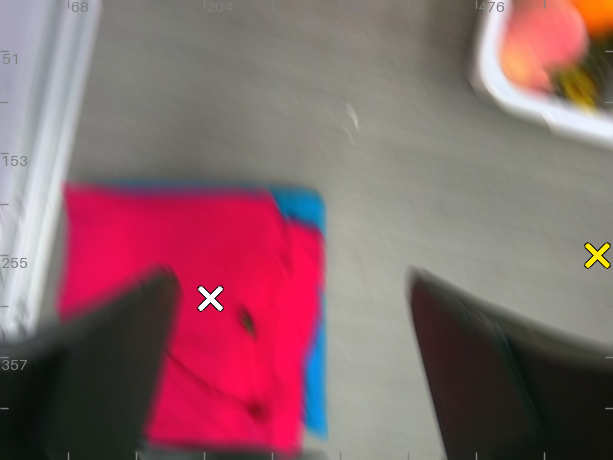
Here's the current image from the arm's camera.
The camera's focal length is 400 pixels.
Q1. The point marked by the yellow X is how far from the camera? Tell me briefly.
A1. I'd say 402 mm.

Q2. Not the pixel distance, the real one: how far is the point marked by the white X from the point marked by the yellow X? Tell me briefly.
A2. About 382 mm.

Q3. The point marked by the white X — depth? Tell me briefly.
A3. Roughly 348 mm from the viewpoint.

